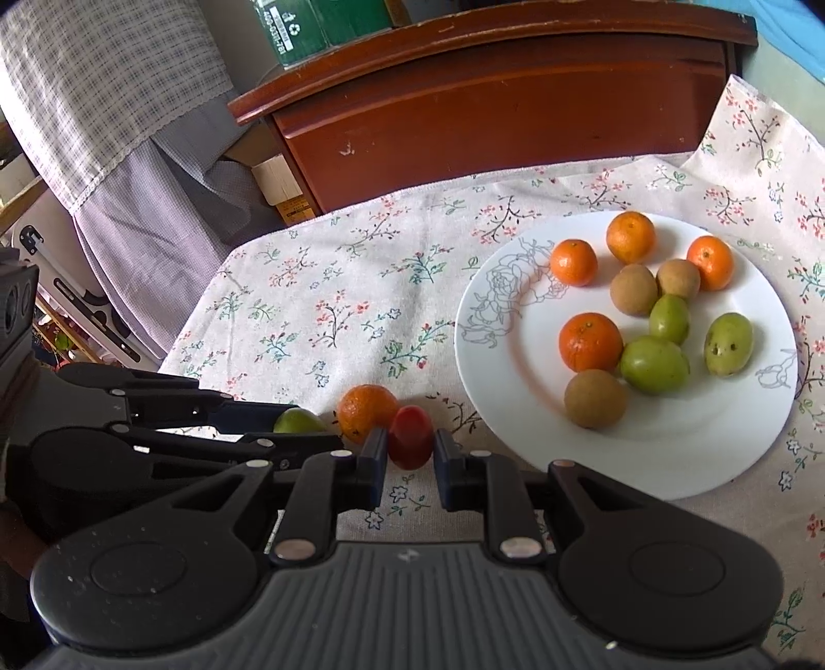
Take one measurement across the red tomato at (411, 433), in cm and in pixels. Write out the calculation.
True size ≈ 2.6 cm
Edge pixels: (409, 469), (413, 405)
Size in the image = √((413 − 409)² + (469 − 405)²) = 64 px
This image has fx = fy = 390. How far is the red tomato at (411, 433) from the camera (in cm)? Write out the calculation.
Depth = focal length × true size / size in the image = 390 × 2.6 / 64 = 15.8 cm
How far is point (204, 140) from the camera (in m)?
0.461
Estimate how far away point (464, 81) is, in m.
0.260
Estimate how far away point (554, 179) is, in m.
0.308
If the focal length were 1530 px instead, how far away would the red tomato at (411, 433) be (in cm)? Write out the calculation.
Depth = focal length × true size / size in the image = 1530 × 2.6 / 64 = 62.2 cm
